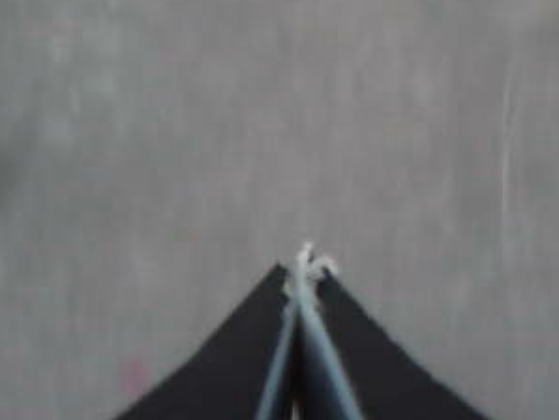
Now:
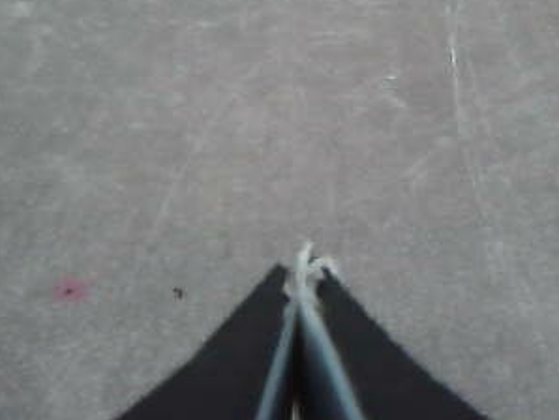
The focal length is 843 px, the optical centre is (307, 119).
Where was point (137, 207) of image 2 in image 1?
[199, 298]
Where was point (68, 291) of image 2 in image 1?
[132, 376]
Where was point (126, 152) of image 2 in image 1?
[193, 241]
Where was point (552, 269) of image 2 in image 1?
out of view
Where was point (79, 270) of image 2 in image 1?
[143, 357]
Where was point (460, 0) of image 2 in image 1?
[516, 112]
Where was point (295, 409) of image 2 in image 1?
on the gripper
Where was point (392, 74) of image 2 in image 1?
[445, 184]
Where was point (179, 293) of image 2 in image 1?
hidden
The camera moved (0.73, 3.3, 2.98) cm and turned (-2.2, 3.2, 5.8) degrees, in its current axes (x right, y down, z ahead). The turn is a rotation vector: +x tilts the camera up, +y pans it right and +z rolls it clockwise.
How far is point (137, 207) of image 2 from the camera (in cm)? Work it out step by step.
Same point in image 1: (199, 298)
Lens distortion: small
Without the rotation = (199, 298) rotated by (2.2, -3.2, -5.8) degrees = (169, 278)
Parallax in y = 278 - 207 = 71 px
Pixels from centre = 278 - 119 = 159 px
Depth = (focal length * move down - pixels from centre * move ahead) / parallax = (843 * 3.3 - 159 * 2.98) / 71 = (2781.9 - 473.82) / 71 = 2308.08 / 71 = 32.5 cm
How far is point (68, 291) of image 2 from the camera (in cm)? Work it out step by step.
Same point in image 1: (132, 376)
Lens distortion: small
Without the rotation = (132, 376) rotated by (2.2, -3.2, -5.8) degrees = (110, 363)
Parallax in y = 363 - 291 = 72 px
Pixels from centre = 363 - 119 = 244 px
Depth = (focal length * move down - pixels from centre * move ahead) / parallax = (843 * 3.3 - 244 * 2.98) / 72 = (2781.9 - 727.12) / 72 = 2054.78 / 72 = 28.5 cm
